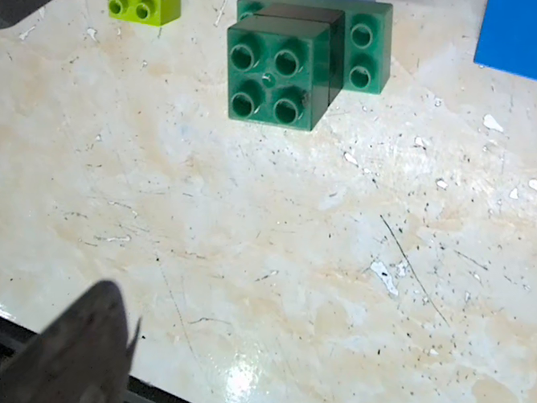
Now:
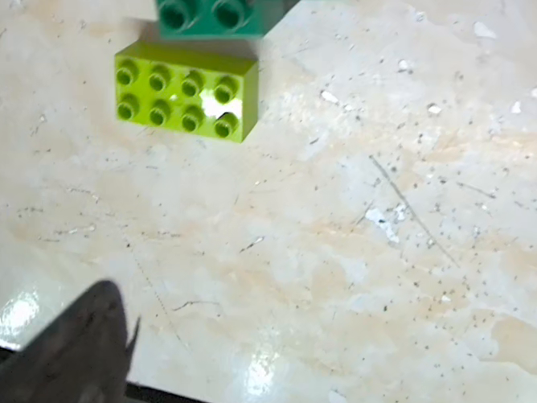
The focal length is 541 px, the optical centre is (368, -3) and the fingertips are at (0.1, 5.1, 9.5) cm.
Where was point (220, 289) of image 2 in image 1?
[233, 311]
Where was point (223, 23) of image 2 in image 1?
[282, 117]
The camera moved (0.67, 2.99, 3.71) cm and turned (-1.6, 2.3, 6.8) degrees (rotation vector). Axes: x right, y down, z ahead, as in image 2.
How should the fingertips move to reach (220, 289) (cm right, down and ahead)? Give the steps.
Match in image 1: (233, 311)
Lens distortion: small, but non-square pixels can throw off triangulation
Estimated depth ≈ 29.5 cm
Right of the camera ≈ -8.0 cm
Down from the camera ≈ 14.8 cm
From the fingertips = (right, down, depth) - fingertips = (-8.0, 14.8, 29.5) - (0.1, 5.1, 9.5) = (-8.1, 9.7, 20.0) cm
Between the fingers? no
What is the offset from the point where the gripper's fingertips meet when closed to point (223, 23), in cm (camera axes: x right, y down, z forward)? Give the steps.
Match in image 1: (282, 117)
Lens distortion: small, but non-square pixels can throw off triangulation
Estimated depth ≈ 14.8 cm
Right of the camera = (x - centre x) · depth / focal length = (223 - 368) · 14.8 / 541 = -4.0 cm
Down from the camera = (y - centre y) · depth / focal length = (23 - (-3)) · 14.8 / 541 = 0.7 cm
From the fingertips = (right, down, depth) - fingertips = (-4.0, 0.7, 14.8) - (0.1, 5.1, 9.5) = (-4.1, -4.4, 5.3) cm
Between the fingers? no
